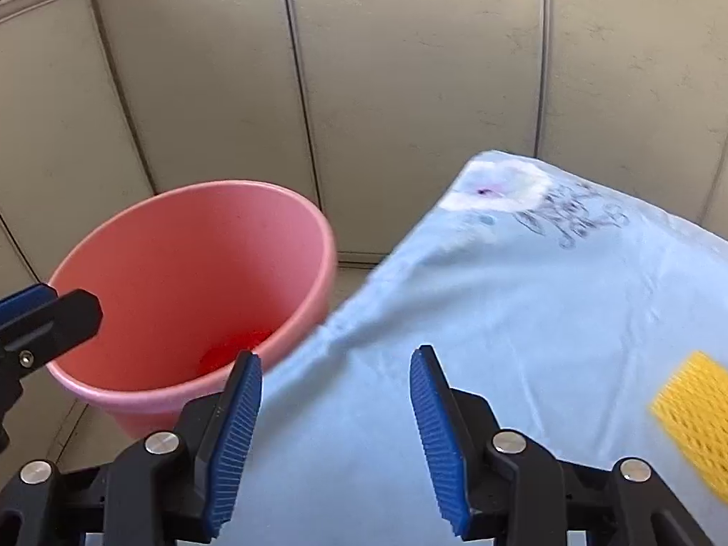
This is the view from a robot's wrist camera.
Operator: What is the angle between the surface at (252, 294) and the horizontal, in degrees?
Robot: 77
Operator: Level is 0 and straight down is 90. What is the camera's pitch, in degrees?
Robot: 46
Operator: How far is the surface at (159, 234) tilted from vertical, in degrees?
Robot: 18
